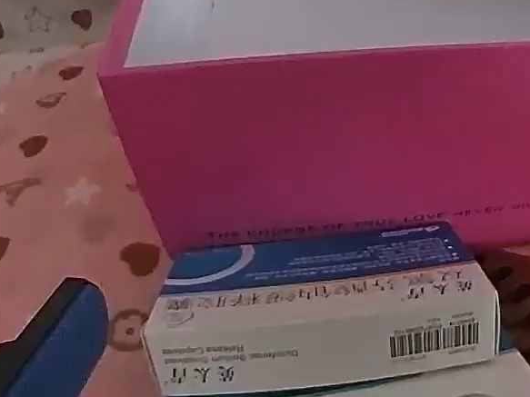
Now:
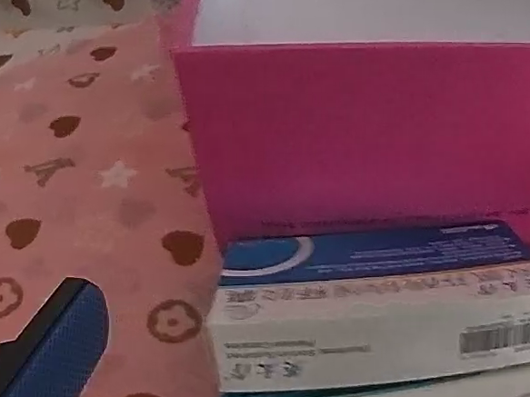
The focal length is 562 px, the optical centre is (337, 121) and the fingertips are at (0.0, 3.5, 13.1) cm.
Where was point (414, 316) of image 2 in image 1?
[343, 320]
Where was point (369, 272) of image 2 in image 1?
[302, 278]
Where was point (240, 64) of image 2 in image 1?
[175, 82]
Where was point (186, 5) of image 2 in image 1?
[120, 28]
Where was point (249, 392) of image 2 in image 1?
[187, 396]
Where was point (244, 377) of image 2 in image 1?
[181, 381]
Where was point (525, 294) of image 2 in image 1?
[456, 297]
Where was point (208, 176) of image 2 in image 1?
[149, 192]
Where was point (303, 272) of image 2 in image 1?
[240, 280]
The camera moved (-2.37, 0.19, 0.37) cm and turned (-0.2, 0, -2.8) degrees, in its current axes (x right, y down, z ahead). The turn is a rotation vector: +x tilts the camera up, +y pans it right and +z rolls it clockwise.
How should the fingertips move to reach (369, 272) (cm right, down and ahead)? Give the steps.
Same point in image 1: (302, 278)
Lens distortion: small
Corrected for the turn = (302, 278) rotated by (0.2, 0, 2.8) degrees = (294, 274)
Shift in x = 294 - 369 = -75 px
Pixels from centre = 294 - 337 = -43 px
Depth = (focal length * move right - pixels from centre * move ahead) / shift = (562 * (-2.37) - (-43) * 0.37) / (-75) = (-1331.94 - (-15.91)) / (-75) = -1316.03 / (-75) = 17.5 cm
Right of the camera = (x - centre x) * depth / focal length = (369 - 337) * 17.5 / 562 = 1.0 cm
Down from the camera = (y - centre y) * depth / focal length = (272 - 121) * 17.5 / 562 = 4.7 cm
Offset = (right, down, depth) - fingertips = (1.0, 4.7, 17.5) - (0.0, 3.5, 13.1) = (1.0, 1.2, 4.4) cm
Would closing now pinch that exact spot? no
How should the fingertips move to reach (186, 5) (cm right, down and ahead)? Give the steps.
Same point in image 1: (120, 28)
Lens distortion: too large to triangulate
Depth: about 17.1 cm
Right of the camera: about -4.8 cm
Down from the camera: about -3.7 cm
Offset = (right, down, depth) - fingertips = (-4.8, -3.7, 17.1) - (0.0, 3.5, 13.1) = (-4.8, -7.2, 4.0) cm
Would closing now pinch that exact spot? no
